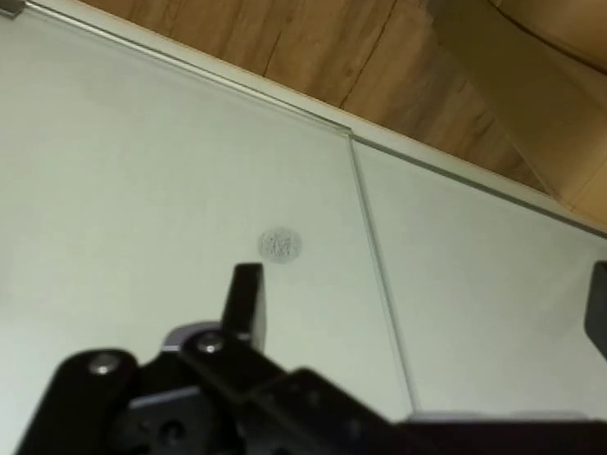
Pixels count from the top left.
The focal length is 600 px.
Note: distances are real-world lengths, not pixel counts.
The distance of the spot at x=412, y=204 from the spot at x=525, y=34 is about 0.47 meters.
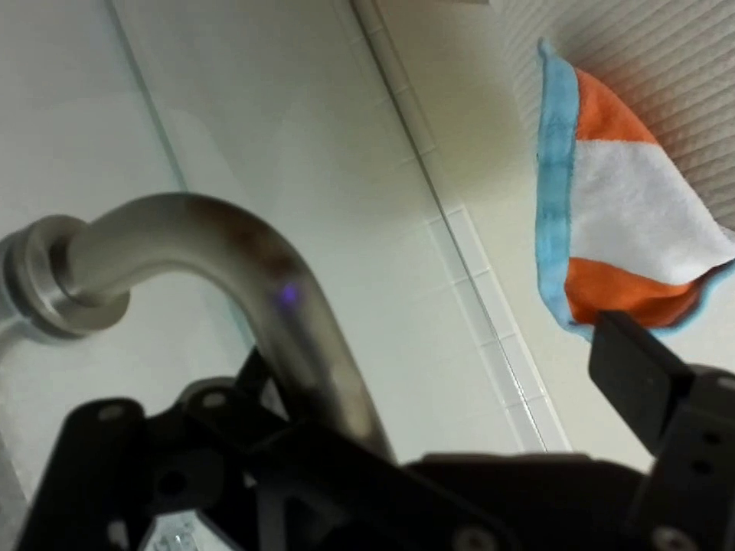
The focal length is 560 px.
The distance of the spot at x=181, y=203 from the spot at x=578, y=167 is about 0.31 meters.
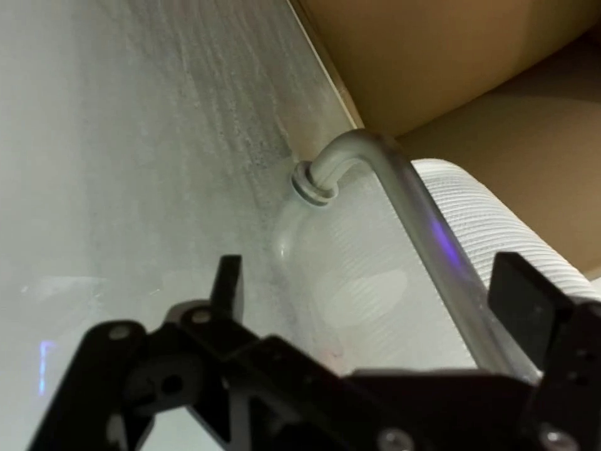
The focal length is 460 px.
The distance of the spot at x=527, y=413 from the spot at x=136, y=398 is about 0.08 meters.
